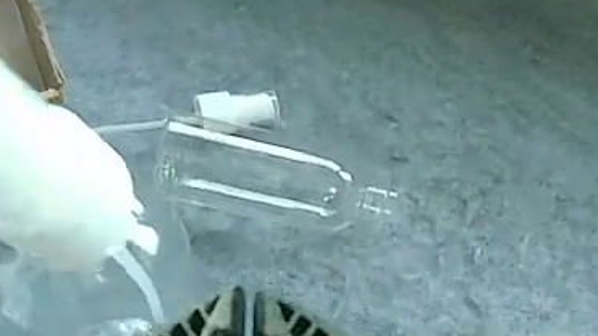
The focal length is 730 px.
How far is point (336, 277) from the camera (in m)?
0.34
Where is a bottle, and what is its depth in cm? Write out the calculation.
Position in the image: (228, 168)
Edges: (160, 154), (394, 201)
Apparent size = sqrt((394 - 160)^2 + (201 - 154)^2) = 239 px
Actual size: about 12.0 cm
Depth = focal length * actual size / apparent size = 730 * 12.0 / 239 = 36.7 cm
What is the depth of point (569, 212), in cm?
36.7
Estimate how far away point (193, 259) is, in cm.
33.4
